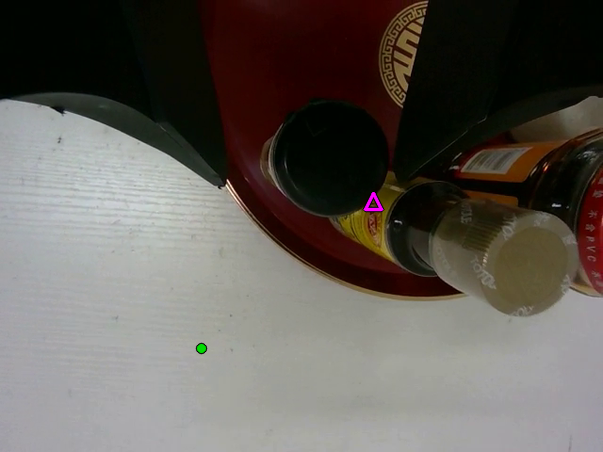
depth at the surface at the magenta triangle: 0.151 meters.
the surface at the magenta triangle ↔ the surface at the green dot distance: 0.161 meters.
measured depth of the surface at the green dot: 0.243 meters.
